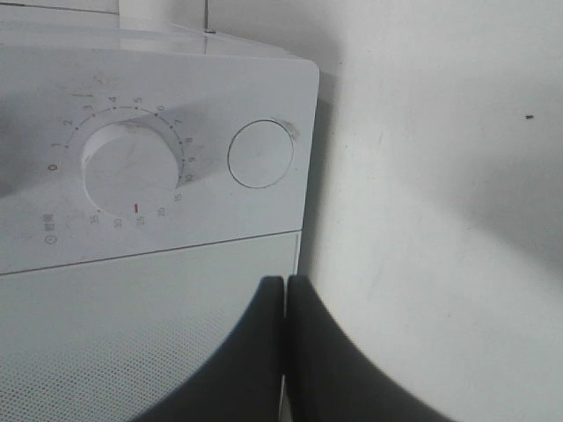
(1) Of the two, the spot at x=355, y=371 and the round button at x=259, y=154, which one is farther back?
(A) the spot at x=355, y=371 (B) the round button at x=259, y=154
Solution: B
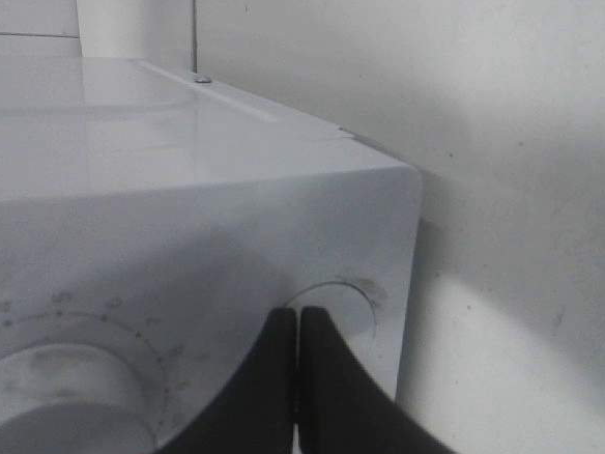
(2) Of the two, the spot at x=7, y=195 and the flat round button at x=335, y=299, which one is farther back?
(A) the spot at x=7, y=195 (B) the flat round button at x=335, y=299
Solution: B
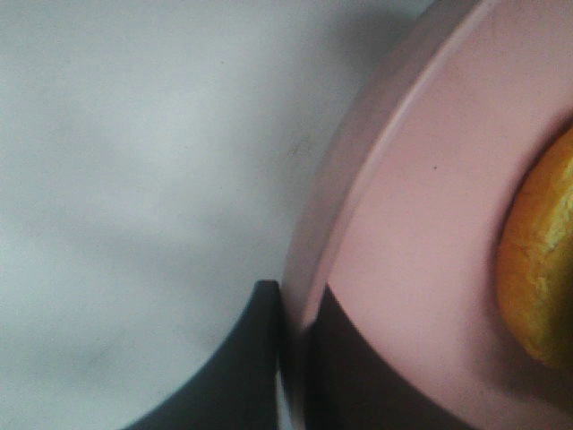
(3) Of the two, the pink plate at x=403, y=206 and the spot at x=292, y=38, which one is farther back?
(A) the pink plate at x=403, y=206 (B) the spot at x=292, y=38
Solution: B
